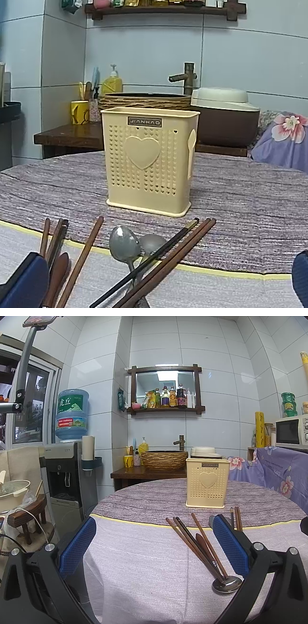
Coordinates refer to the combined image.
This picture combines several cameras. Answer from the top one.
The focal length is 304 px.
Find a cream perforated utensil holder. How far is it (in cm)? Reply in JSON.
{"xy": [149, 160], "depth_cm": 44.5}
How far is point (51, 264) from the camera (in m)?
0.31
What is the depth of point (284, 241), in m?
0.38
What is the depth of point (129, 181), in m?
0.47
